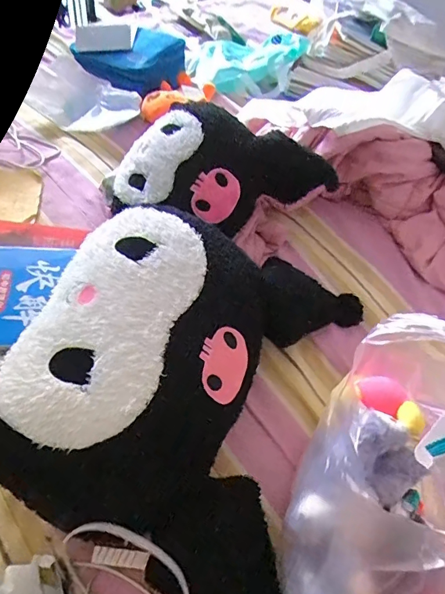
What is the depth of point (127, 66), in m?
1.18
